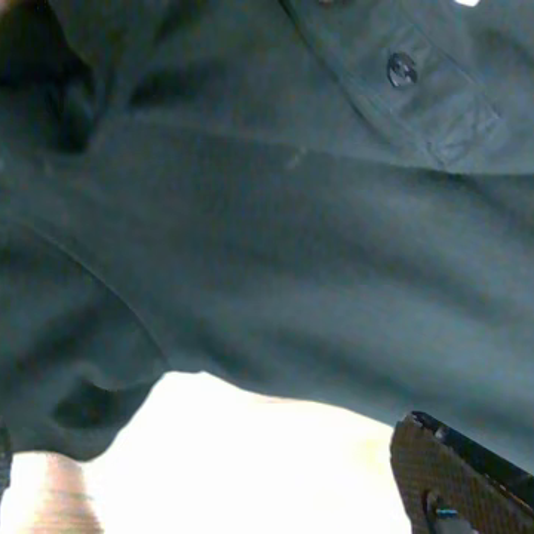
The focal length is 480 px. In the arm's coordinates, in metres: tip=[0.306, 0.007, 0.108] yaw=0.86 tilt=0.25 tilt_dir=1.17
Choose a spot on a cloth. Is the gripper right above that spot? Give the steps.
Cloth: at (321, 200)
Going straight down, the gripper lands at: (133, 242)
Error right in the image ≈ 0.081 m
Error up in the image ≈ 0.016 m
Image right, in the arm's axes = (cos(yaw), sin(yaw)) = (cos(0.86), sin(0.86)) = (0.652, 0.758)
Image up, in the arm's axes = (-sin(yaw), cos(yaw)) = (-0.758, 0.652)
Move = error right × image right + error up × image up = 0.081 × (0.652, 0.758) + 0.016 × (-0.758, 0.652) = (0.041, 0.072) m
Target = tip + move = (0.306, 0.007) + (0.041, 0.072) = (0.347, 0.079) m
Distance to move = √(0.041² + 0.072²) = 0.083 m
Lined up (within 0.02 m)? 0.083 ≥ 0.02, so no
